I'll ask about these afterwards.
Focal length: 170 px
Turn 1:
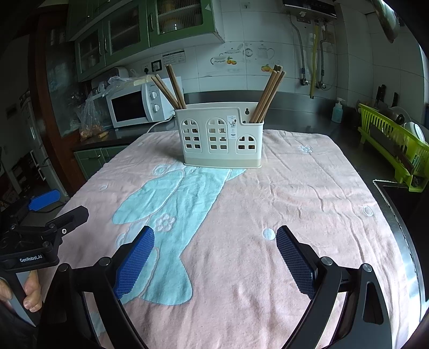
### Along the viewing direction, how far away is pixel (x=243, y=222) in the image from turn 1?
Around 25.6cm

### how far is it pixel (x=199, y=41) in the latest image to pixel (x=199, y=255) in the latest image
Around 105.8cm

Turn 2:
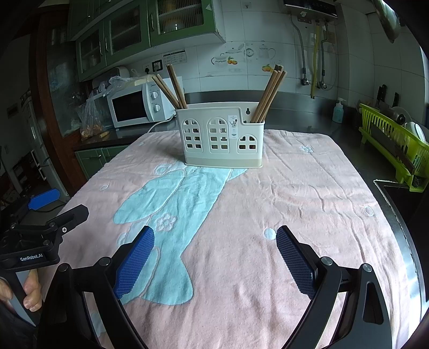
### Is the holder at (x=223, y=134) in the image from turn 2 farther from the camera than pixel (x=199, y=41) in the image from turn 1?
Nope

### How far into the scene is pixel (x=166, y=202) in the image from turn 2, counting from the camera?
Around 31.1cm

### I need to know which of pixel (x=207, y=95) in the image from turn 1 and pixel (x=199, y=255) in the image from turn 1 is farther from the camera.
Pixel (x=207, y=95) in the image from turn 1

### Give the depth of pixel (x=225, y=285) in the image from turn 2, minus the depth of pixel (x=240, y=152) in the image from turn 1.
-18.2cm

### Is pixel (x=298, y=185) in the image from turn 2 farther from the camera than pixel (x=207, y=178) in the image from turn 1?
Nope

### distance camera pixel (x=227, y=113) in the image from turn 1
Around 30.9cm

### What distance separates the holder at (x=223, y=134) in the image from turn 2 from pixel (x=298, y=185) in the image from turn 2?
Around 19.1cm

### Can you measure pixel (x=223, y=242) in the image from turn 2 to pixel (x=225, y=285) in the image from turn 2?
Around 6.6cm

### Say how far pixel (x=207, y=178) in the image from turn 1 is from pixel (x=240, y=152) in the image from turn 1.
Around 9.4cm

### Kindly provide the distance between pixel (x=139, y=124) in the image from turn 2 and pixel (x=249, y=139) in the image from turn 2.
Around 84.0cm

